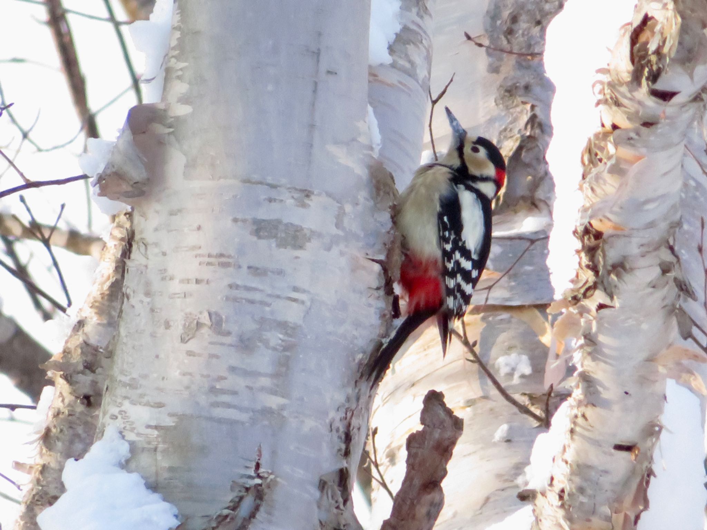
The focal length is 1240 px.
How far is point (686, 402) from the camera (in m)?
0.823
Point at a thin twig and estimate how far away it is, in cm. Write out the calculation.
Position in the image: (48, 244)
Opposite edges: (22, 195), (70, 305)
Size in pixels = sqrt((70 - 22)^2 + (305 - 195)^2) = 120 px
Actual size: about 10.6 cm
Distance = focal length * actual size / size in pixels = 1240 * 10.6 / 120 = 109.5 cm
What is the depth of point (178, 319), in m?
0.666
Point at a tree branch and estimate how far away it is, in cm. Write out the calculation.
Position in the image: (495, 381)
Opposite edges: (451, 330), (546, 426)
Size in pixels = sqrt((546 - 451)^2 + (426 - 330)^2) = 135 px
Actual size: about 10.1 cm
Distance = focal length * actual size / size in pixels = 1240 * 10.1 / 135 = 92.8 cm
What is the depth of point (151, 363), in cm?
66.5
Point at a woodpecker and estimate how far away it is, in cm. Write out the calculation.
Position in the image: (445, 236)
Opposite edges: (377, 380), (474, 136)
Size in pixels = sqrt((474 - 377)^2 + (380 - 136)^2) = 263 px
Actual size: about 20.8 cm
Distance = focal length * actual size / size in pixels = 1240 * 20.8 / 263 = 98.1 cm
